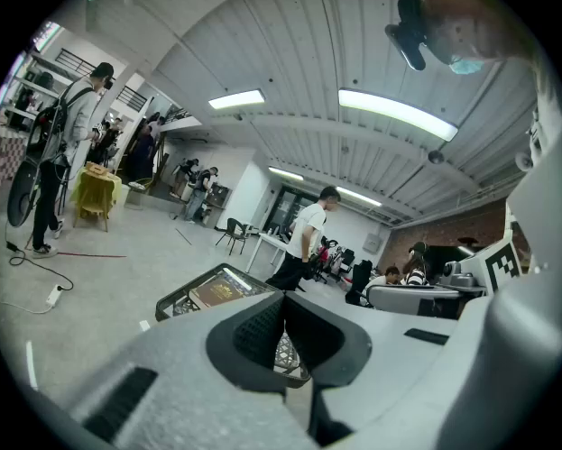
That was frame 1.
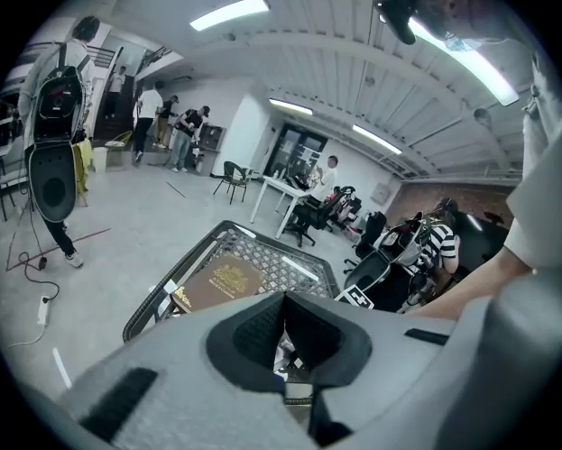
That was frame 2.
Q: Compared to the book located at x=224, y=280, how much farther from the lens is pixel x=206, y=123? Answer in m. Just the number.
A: 2.64
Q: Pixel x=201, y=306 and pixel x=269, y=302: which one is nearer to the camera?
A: pixel x=269, y=302
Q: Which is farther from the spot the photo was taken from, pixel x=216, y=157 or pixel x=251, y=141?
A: pixel x=251, y=141
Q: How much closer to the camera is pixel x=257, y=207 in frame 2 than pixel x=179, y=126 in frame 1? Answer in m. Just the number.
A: 1.50
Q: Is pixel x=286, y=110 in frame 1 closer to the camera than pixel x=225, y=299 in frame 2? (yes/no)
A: no
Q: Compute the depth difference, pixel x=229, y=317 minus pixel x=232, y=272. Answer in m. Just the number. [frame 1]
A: -0.81
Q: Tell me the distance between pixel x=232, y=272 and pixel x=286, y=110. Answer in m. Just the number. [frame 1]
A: 2.67
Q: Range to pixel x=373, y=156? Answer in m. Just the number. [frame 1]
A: 2.10
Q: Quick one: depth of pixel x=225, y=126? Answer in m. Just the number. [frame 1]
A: 3.12
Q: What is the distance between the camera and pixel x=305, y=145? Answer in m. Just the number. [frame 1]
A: 2.88
